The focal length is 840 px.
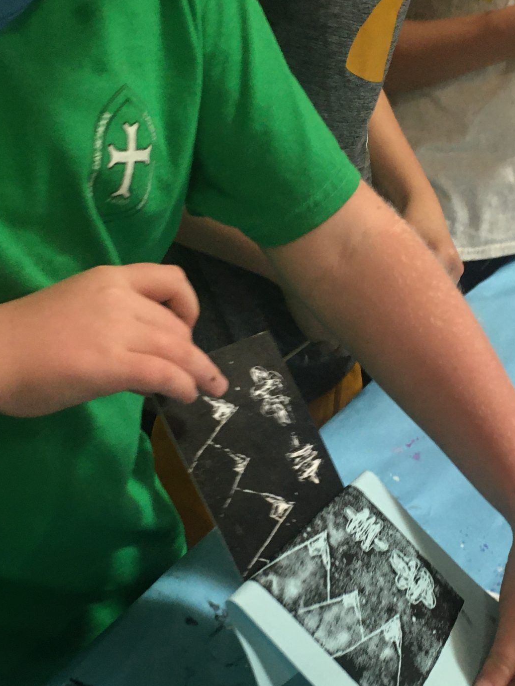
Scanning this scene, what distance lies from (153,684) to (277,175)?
337mm

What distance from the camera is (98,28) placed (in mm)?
484

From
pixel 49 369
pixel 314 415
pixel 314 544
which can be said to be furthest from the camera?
pixel 314 415

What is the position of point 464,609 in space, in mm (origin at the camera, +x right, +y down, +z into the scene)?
(137, 176, 533)

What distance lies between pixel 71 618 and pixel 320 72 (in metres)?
0.50

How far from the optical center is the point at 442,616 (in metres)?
0.52

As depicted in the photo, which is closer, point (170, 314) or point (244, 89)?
point (170, 314)

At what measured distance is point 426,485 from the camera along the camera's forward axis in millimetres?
709

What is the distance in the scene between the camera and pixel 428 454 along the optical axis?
75cm

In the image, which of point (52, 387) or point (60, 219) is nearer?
point (52, 387)

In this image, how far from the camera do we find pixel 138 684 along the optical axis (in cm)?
52

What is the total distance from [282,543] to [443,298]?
209mm

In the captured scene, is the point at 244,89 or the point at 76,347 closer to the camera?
the point at 76,347

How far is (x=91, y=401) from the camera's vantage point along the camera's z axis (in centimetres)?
53

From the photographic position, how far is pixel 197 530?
2.70 ft

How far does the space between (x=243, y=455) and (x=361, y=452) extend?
10.7 inches

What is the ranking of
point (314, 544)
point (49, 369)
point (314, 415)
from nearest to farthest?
point (49, 369)
point (314, 544)
point (314, 415)

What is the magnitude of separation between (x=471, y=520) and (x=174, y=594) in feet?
0.82

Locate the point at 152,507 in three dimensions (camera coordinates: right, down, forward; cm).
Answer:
(-8, 13, 66)

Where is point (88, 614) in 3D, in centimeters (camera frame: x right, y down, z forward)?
(-13, 21, 64)

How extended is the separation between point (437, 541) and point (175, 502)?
0.96 feet

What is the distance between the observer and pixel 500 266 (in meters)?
1.16

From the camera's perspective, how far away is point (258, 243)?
599mm
